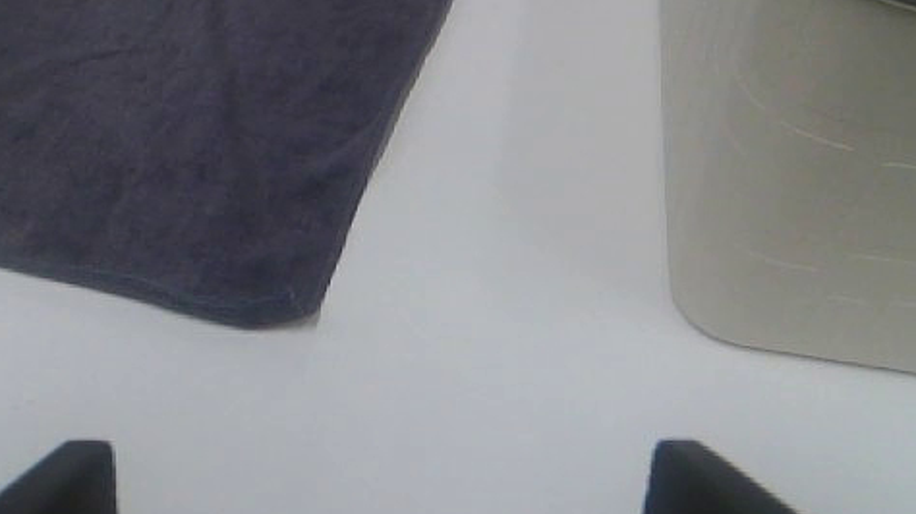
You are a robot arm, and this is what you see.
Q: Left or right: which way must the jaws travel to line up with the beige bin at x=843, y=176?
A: Easy: right.
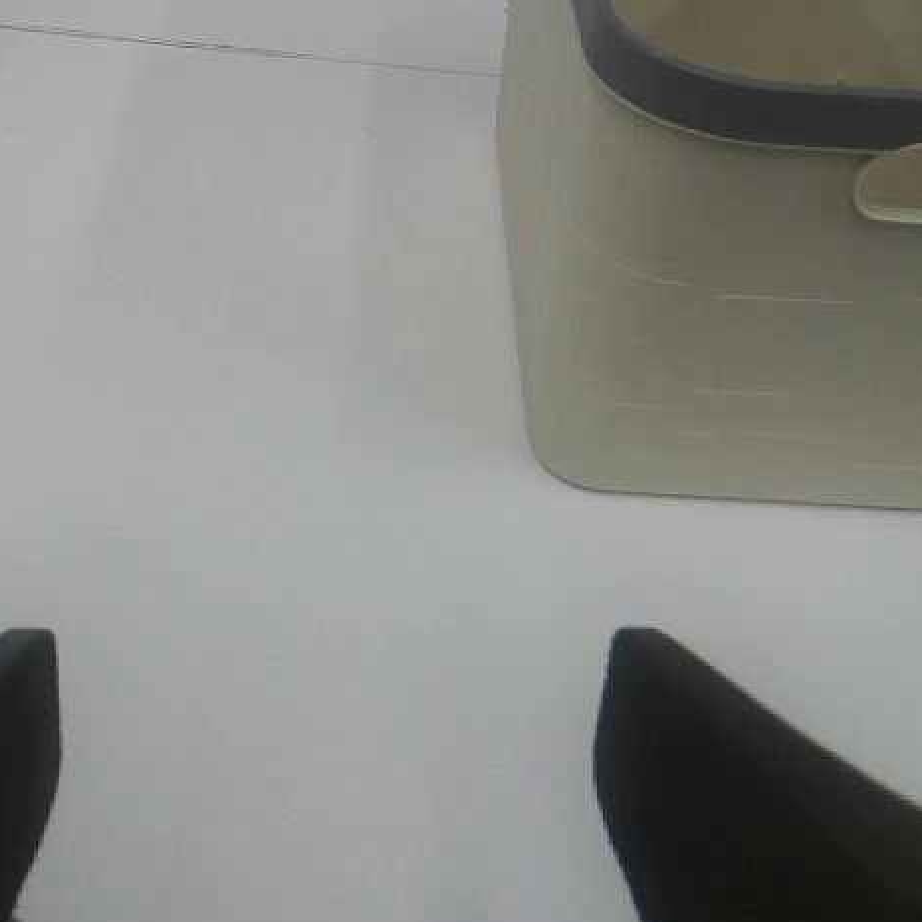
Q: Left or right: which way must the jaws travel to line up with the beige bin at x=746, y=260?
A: Easy: right.
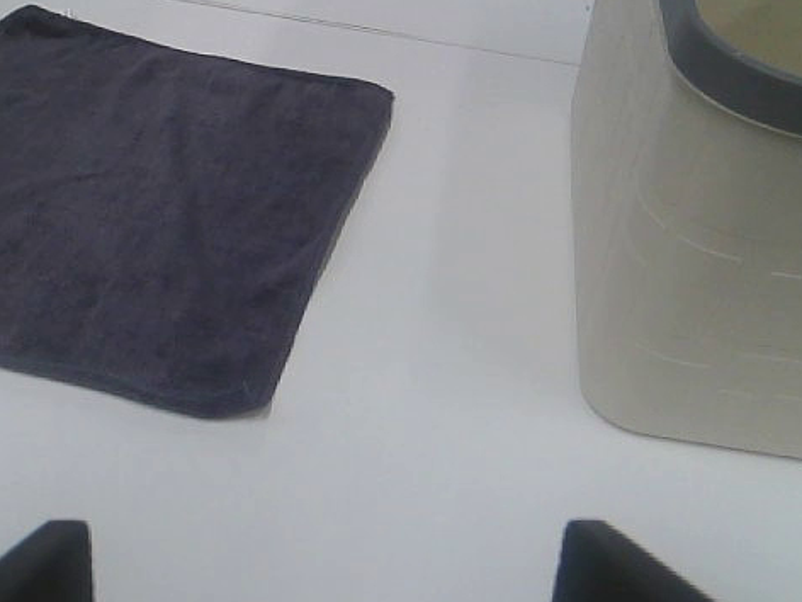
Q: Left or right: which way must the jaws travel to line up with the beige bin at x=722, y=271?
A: Easy: right.
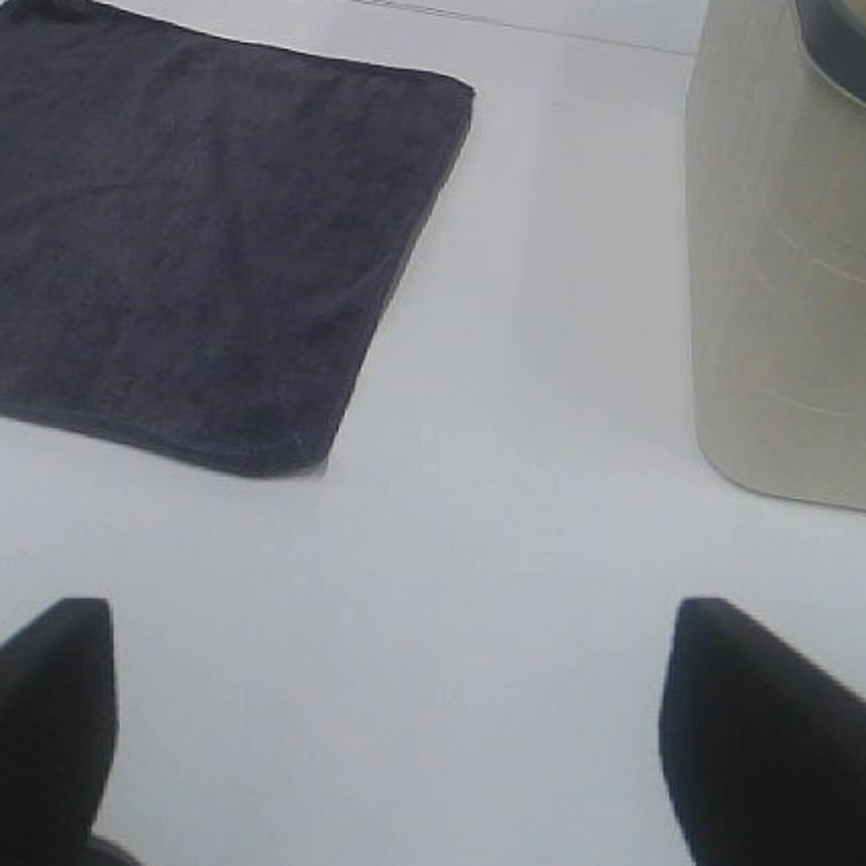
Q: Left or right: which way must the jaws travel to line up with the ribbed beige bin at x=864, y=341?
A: Easy: right.
